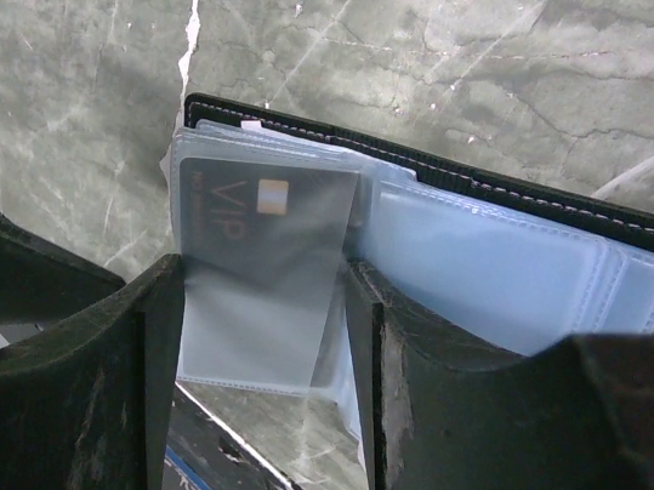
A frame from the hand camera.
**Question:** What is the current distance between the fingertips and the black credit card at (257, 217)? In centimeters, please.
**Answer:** 1.8 cm

